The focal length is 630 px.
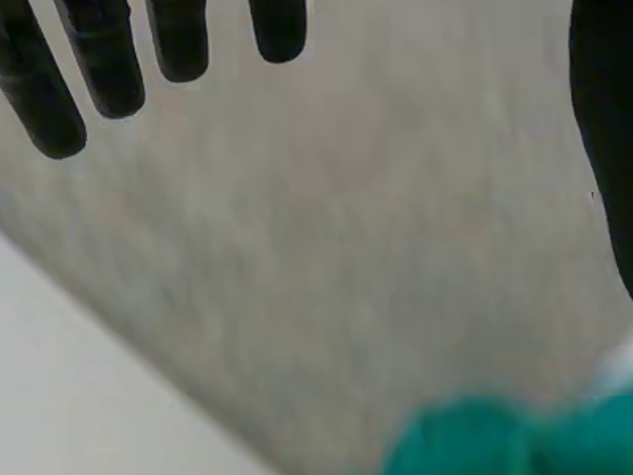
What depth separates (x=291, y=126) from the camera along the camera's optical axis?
1.659 feet

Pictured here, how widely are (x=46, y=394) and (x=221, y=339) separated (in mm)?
140

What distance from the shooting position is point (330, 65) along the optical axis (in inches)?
19.86

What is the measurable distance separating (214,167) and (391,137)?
0.471 feet

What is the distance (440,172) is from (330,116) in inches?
3.85

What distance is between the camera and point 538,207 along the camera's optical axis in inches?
19.78

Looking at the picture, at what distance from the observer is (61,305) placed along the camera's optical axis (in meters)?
0.50

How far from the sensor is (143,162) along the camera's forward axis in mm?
509

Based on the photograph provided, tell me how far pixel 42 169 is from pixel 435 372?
36.5 centimetres

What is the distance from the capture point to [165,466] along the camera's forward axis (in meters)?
0.46

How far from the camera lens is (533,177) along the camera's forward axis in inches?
19.77

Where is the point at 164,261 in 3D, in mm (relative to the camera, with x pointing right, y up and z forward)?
(-126, -20, 509)

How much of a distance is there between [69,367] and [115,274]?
8.7 centimetres

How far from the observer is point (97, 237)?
51.1 centimetres

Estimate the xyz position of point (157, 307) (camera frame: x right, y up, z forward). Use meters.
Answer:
(-0.132, -0.058, 0.510)

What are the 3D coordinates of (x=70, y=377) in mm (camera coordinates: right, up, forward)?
(-187, -107, 461)

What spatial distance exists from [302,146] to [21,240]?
247 millimetres

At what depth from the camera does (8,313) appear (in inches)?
18.23
